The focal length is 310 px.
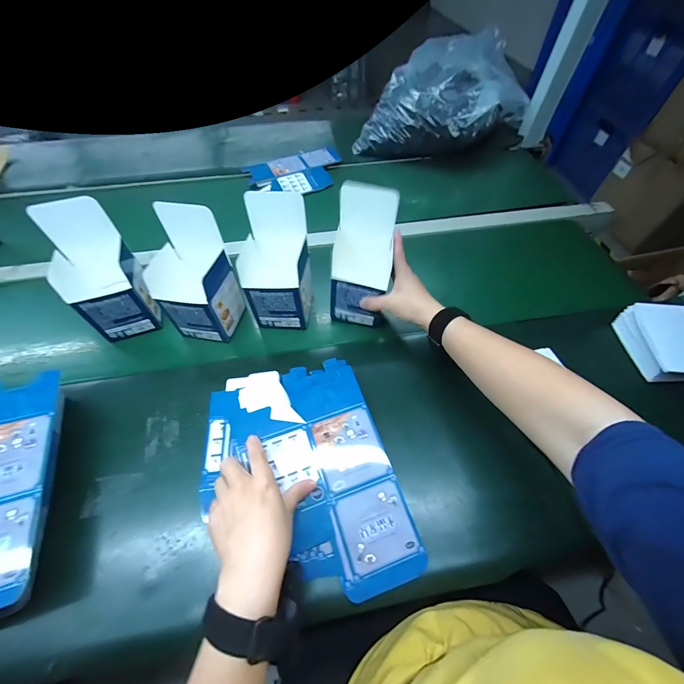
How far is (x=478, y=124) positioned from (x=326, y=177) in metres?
0.355

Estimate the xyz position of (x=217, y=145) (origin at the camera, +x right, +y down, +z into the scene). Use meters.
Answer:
(-0.335, -0.531, 0.829)

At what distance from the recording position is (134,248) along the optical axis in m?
0.767

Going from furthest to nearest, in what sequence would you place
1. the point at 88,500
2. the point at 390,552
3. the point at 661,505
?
the point at 88,500 > the point at 390,552 > the point at 661,505

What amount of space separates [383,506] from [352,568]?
67mm

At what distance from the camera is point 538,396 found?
290mm

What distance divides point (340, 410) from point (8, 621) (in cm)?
39.0

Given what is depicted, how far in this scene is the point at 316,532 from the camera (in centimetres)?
33.8

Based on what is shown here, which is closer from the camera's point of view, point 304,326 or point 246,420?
point 246,420

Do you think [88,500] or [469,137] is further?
[469,137]

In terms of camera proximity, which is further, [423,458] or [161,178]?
[161,178]

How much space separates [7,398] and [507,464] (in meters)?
0.605

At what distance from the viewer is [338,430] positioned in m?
0.384

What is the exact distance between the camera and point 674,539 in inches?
7.11

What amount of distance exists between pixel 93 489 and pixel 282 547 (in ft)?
0.861

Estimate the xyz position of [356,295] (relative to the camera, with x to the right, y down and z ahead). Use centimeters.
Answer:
(2.1, -6.9, 45.5)

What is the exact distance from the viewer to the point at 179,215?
40.1 cm

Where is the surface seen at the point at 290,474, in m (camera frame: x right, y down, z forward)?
(-0.060, 0.157, 0.362)

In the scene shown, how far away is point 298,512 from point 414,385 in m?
0.217

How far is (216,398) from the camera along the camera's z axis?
1.398ft

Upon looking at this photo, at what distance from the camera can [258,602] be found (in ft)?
0.791

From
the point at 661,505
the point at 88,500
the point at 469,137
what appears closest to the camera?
the point at 661,505

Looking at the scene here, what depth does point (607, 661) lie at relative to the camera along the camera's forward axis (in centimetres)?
17.3
